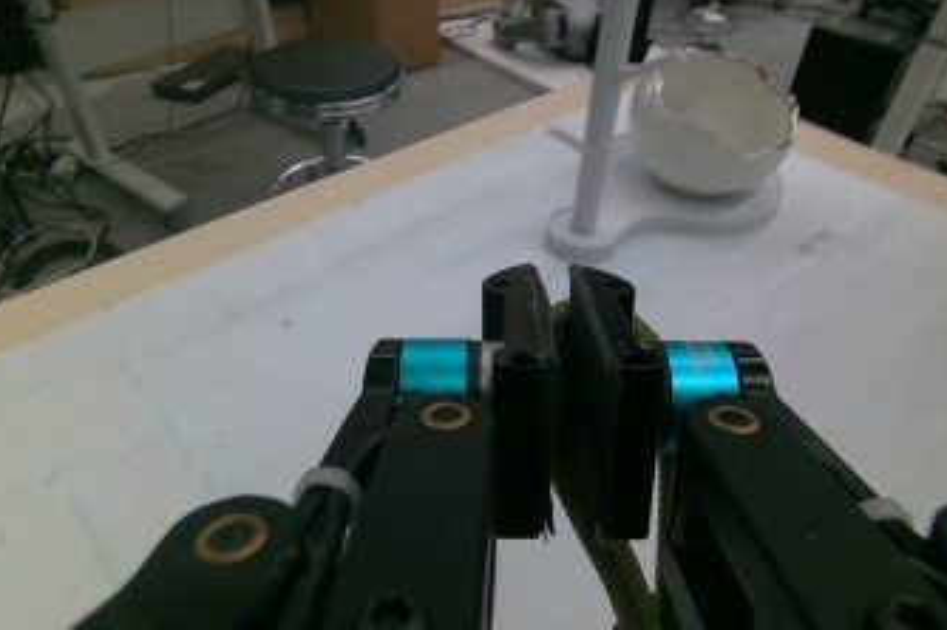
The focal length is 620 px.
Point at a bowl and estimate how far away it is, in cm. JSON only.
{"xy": [687, 140], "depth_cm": 47.7}
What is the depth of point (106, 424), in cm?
34.3
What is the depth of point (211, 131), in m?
1.953
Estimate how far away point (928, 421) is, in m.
0.370
